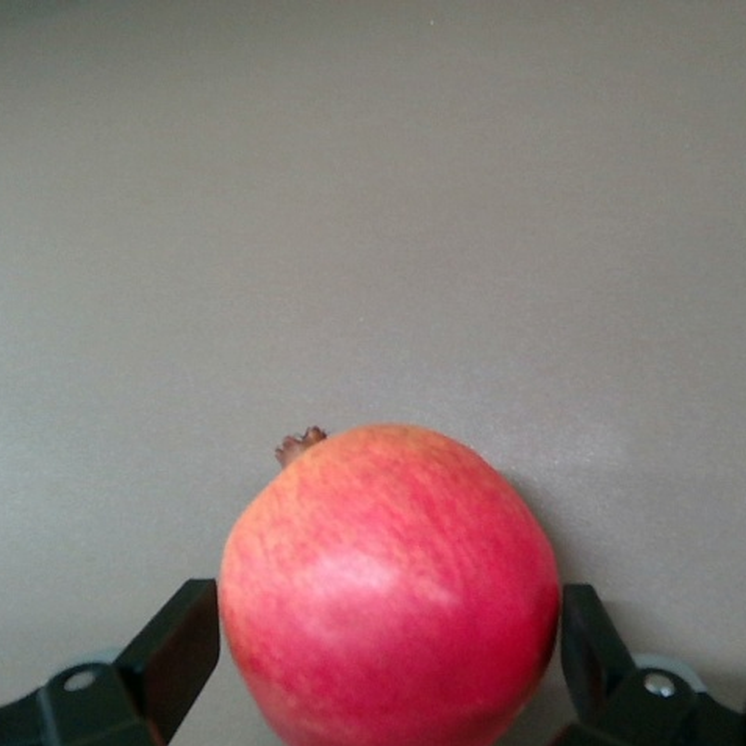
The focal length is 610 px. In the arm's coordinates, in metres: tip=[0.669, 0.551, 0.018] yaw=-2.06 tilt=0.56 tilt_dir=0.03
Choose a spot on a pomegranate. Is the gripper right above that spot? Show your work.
Pomegranate: at (391, 585)
Where the gripper would land: (395, 598)
Error right in the image: about 0.016 m
Error up in the image: about 0.002 m
Image right, in the arm's axes = (cos(yaw), sin(yaw)) = (cos(-2.06), sin(-2.06)) = (-0.470, -0.883)
Image up, in the arm's axes = (-sin(yaw), cos(yaw)) = (0.883, -0.470)
Move = error right * image right + error up * image up = 0.016 * (-0.470, -0.883) + 0.002 * (0.883, -0.470) = (-0.006, -0.015) m
New position = tip + move = (0.669, 0.551) + (-0.006, -0.015) = (0.663, 0.536) m
Distance to move = sqrt((-0.006)^2 + (-0.015)^2) = 0.016 m
Lined up (within 0.02 m)? 0.016 < 0.02, so yes
